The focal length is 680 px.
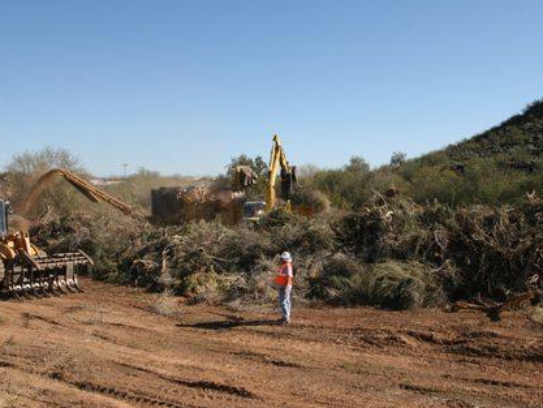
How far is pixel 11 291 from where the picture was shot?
569 inches

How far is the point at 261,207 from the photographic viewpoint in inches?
842

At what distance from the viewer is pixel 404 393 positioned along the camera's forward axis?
27.0 feet

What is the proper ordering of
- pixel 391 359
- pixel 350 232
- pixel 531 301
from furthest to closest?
pixel 350 232, pixel 531 301, pixel 391 359

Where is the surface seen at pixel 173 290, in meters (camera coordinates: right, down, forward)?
(-2.23, 1.96, 15.43)

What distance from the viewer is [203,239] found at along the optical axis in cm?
1696

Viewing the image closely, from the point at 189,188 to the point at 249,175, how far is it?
139 inches

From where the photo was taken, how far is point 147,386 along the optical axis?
8.59 metres

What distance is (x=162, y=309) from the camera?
13572 millimetres

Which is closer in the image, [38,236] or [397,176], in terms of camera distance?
[38,236]

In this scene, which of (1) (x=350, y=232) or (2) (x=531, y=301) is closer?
(2) (x=531, y=301)

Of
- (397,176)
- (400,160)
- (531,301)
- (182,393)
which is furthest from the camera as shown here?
(400,160)

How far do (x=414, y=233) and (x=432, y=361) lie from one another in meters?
5.28

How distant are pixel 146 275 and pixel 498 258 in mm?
8190

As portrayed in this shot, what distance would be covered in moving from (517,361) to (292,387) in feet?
11.1

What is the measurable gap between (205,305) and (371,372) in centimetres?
580

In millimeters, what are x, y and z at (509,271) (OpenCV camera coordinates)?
(4786, 1361, 13537)

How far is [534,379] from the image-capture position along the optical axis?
8.68 metres

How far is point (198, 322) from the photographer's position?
12.6 metres

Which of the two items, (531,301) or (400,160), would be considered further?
(400,160)

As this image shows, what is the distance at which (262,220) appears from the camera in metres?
18.0

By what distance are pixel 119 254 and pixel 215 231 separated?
273 centimetres

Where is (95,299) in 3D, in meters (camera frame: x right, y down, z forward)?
(-3.89, 2.10, 14.97)
